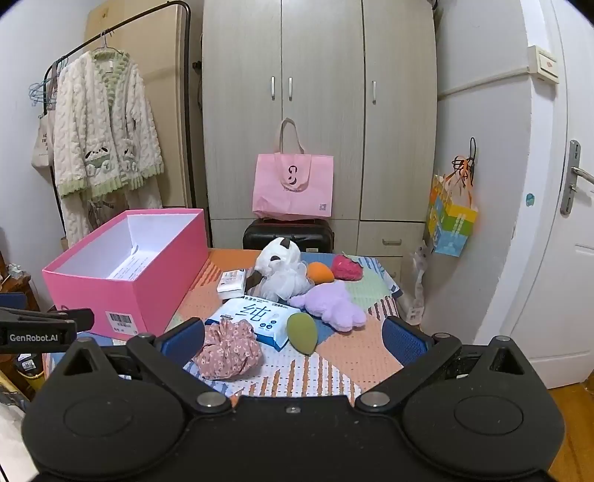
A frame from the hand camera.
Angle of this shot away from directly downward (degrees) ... 67 deg
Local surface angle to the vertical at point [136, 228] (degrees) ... 0 deg
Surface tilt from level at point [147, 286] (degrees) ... 89 deg
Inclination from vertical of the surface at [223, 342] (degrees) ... 74 deg
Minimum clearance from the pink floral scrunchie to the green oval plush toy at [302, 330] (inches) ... 1.8 inches
